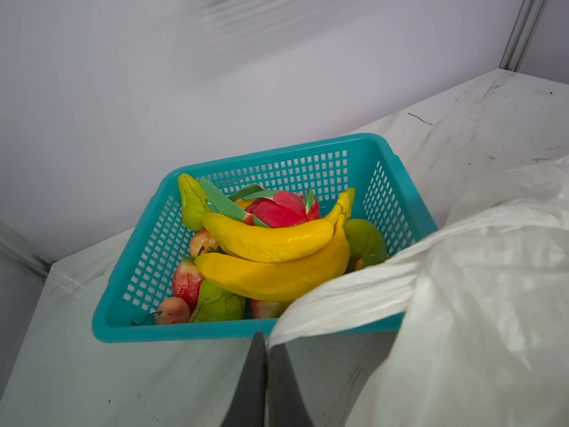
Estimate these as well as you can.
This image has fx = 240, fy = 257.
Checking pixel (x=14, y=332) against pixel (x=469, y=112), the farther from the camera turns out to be pixel (x=469, y=112).
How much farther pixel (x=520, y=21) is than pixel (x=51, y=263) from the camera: 9.7 centimetres.
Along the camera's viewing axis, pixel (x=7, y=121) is 33.5 centimetres out.
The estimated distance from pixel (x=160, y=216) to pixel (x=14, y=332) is 34.1 centimetres.
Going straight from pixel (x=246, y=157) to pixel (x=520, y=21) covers 71.5 centimetres.
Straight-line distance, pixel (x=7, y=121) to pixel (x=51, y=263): 29.0 centimetres.
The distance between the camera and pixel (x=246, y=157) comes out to 38.4 centimetres.
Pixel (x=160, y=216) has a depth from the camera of 35.3 centimetres.
